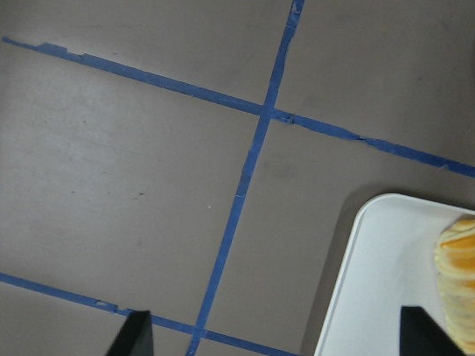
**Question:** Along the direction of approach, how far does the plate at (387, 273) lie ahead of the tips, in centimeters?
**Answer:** In the pointing direction, the distance still to close between the jaws and the plate at (387, 273) is 23.6cm.

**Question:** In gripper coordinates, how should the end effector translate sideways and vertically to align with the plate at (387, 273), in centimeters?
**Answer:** The alignment correction needed for the plate at (387, 273) in the gripper's frame is 13.0cm to the right and 7.0cm down.

